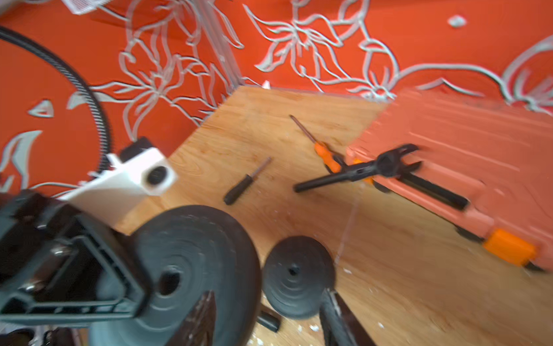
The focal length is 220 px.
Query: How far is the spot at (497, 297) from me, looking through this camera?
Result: 0.259 m
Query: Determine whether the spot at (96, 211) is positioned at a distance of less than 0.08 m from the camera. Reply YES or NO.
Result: NO
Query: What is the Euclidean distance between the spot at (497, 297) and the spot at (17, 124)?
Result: 0.863 m
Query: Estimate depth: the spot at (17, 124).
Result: 0.458 m
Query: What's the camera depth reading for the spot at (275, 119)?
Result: 0.610 m
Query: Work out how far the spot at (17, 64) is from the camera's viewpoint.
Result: 0.438 m
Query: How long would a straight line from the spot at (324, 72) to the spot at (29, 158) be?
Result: 0.729 m
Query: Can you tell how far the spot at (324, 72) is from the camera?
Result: 0.597 m
